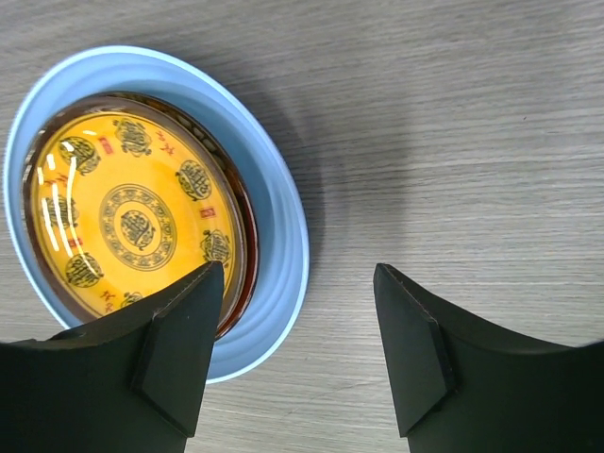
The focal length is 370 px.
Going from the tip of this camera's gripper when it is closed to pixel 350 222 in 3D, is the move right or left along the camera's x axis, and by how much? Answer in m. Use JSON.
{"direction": "right", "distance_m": 0.029}

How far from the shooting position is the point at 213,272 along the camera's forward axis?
0.13 m

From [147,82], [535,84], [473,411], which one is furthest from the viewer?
[147,82]

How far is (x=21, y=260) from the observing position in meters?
0.23

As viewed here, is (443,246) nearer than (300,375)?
Yes

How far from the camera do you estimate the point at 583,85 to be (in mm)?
158

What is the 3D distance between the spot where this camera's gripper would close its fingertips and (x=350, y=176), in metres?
0.07

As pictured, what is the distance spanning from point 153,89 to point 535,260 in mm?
215

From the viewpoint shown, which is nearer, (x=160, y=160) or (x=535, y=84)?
(x=535, y=84)

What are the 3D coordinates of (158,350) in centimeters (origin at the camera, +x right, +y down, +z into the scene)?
(-3.3, 2.8, 8.4)

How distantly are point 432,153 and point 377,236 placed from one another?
52 mm

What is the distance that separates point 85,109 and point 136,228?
71mm

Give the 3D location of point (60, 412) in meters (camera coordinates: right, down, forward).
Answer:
(-0.037, 0.029, 0.056)

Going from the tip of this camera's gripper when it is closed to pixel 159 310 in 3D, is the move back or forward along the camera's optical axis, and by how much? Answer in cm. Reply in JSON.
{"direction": "back", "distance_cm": 5.7}

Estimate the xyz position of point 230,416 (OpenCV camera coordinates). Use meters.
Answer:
(-0.053, 0.139, 0.268)

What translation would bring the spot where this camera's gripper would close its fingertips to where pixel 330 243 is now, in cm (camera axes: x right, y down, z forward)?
(1.8, -0.8, 6.0)

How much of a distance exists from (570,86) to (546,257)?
8.0 centimetres

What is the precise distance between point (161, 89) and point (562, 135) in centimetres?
19.5

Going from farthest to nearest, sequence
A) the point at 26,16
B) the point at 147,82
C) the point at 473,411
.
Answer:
the point at 26,16 > the point at 147,82 > the point at 473,411

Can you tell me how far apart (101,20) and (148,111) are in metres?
0.07

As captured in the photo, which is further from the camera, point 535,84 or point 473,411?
point 535,84

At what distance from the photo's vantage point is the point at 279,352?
240 millimetres

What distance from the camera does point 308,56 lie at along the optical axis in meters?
0.18

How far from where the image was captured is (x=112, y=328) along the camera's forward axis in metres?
0.08

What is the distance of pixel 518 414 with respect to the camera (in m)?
0.06

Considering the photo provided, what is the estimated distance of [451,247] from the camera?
19.3cm

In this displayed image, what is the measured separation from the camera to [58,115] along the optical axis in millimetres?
201
